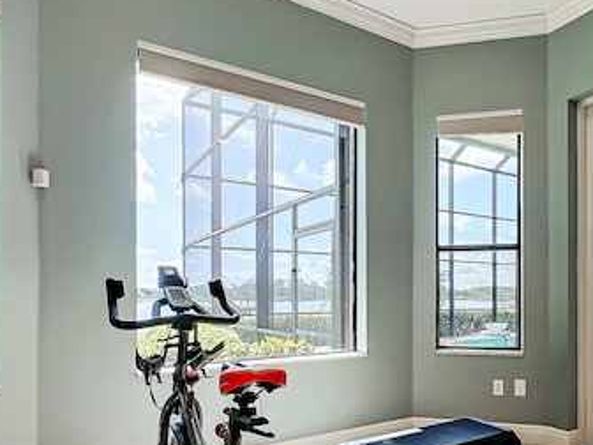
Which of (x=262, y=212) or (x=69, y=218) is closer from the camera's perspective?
(x=69, y=218)

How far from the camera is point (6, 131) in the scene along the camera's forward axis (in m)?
2.50

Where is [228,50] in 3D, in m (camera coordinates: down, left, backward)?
(-1.01, 0.38, -3.18)

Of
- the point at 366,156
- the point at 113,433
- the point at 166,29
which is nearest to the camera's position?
the point at 113,433

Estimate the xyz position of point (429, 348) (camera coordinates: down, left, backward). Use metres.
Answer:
(0.98, -1.03, -3.44)

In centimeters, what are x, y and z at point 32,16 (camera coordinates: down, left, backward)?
(-97, 127, -272)

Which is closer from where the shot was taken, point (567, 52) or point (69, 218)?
point (69, 218)

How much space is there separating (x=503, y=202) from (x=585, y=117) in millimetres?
785

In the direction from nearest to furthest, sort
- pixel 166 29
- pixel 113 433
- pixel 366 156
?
pixel 113 433, pixel 166 29, pixel 366 156

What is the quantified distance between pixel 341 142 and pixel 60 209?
201 cm

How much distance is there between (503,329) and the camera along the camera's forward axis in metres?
3.34

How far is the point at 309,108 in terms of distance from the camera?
11.2ft

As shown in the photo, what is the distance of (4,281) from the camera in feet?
7.79

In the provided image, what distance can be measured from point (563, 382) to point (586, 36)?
2354 mm

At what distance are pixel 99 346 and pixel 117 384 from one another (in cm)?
22

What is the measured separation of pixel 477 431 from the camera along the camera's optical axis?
7.99ft

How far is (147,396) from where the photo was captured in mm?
2642

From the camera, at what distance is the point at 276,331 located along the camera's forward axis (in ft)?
11.6

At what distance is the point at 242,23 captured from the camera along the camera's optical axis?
3256mm

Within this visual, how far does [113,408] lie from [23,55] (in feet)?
5.95

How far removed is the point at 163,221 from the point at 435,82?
2262 millimetres

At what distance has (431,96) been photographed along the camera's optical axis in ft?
12.3

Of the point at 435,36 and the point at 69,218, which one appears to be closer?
the point at 69,218
